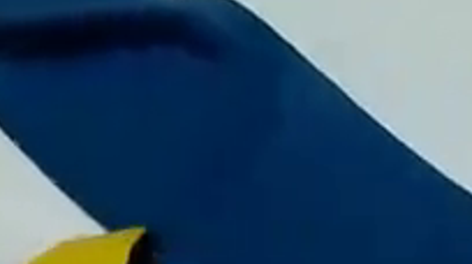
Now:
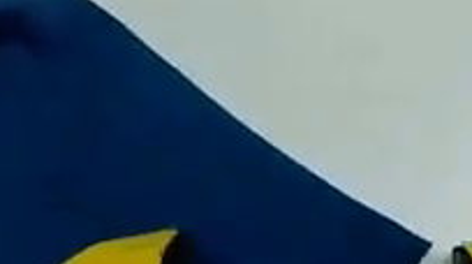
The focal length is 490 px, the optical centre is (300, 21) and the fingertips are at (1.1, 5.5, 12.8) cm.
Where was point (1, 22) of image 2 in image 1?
[158, 23]
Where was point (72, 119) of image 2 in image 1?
[233, 116]
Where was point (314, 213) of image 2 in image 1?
[434, 209]
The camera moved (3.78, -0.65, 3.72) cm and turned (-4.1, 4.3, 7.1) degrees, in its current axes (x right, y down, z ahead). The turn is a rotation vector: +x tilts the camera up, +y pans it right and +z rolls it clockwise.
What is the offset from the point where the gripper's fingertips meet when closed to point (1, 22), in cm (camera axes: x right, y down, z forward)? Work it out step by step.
In image 1: (158, 23)
Lens distortion: too large to triangulate
Depth: about 16.1 cm
Right of the camera: about -11.4 cm
Down from the camera: about 0.0 cm
From the fingertips = (right, down, depth) - fingertips = (-11.4, 0.0, 16.1) - (1.1, 5.5, 12.8) = (-12.5, -5.5, 3.3) cm
Between the fingers? no
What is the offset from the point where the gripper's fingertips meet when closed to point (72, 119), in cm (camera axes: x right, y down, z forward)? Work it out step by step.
In image 1: (233, 116)
Lens distortion: too large to triangulate
Depth: about 14.3 cm
Right of the camera: about -7.3 cm
Down from the camera: about 3.2 cm
From the fingertips = (right, down, depth) - fingertips = (-7.3, 3.2, 14.3) - (1.1, 5.5, 12.8) = (-8.4, -2.3, 1.5) cm
Between the fingers? no
